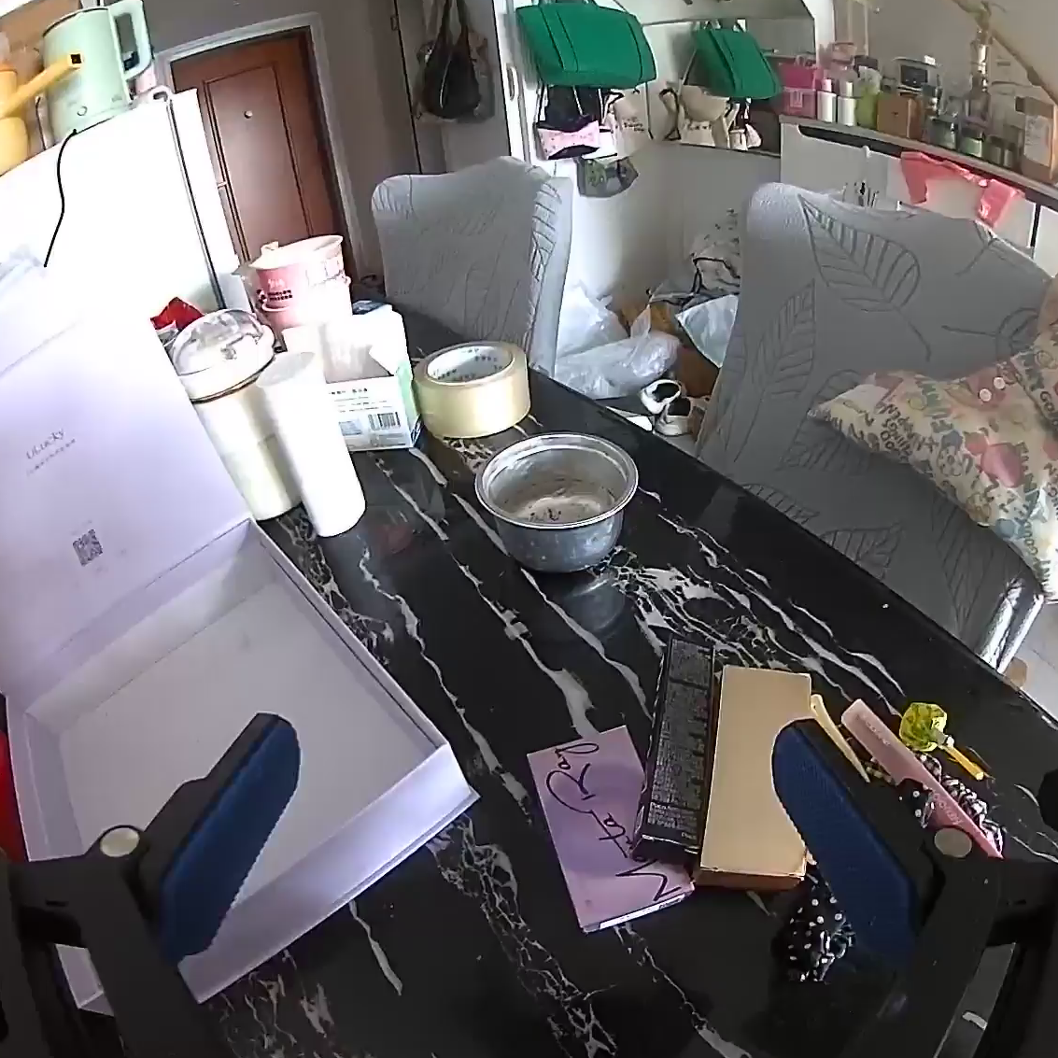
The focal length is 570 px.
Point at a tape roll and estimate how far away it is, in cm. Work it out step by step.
Position in the image: (472, 390)
Edge pixels: (415, 395), (528, 385)
Span in pixels = √((528 - 415)² + (395 - 385)²) = 113 px
Physical span ≈ 9.9 cm
Depth = focal length · physical span / span in pixels = 570 · 9.9 / 113 = 49.9 cm
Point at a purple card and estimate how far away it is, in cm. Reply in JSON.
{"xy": [586, 782], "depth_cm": 24.7}
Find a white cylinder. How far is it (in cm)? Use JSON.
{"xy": [296, 399], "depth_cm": 34.2}
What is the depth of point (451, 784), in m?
0.239
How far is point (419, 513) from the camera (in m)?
0.426
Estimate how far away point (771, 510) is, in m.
0.392
